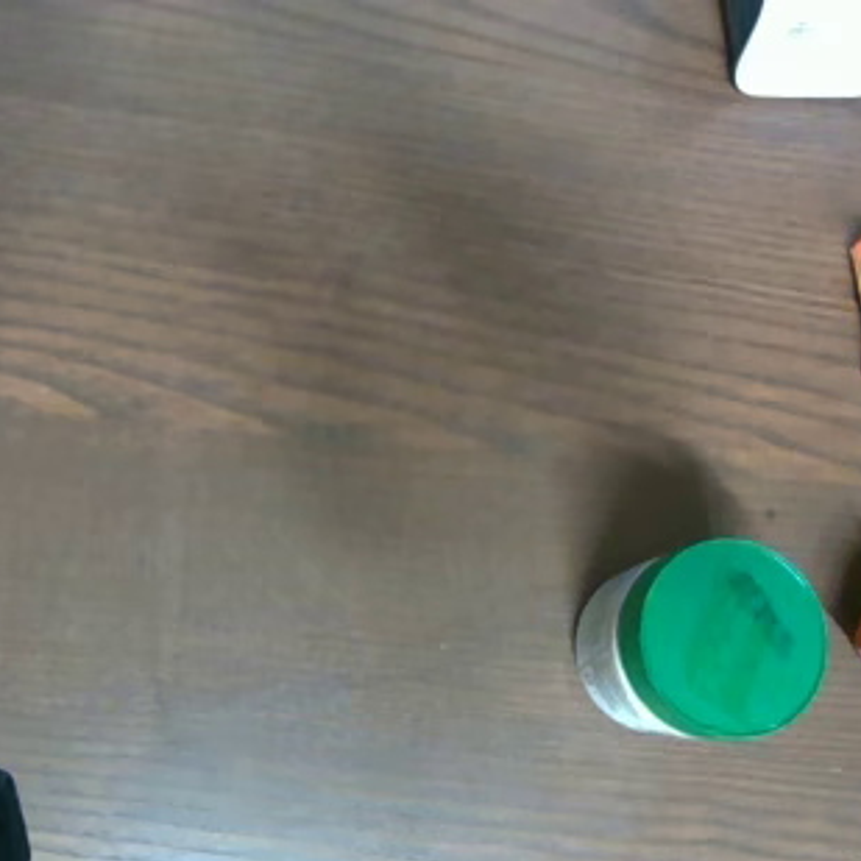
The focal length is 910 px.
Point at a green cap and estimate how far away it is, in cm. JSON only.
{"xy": [723, 614], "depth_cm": 29.1}
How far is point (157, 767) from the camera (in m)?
0.344
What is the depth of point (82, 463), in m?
0.364
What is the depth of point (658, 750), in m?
0.371
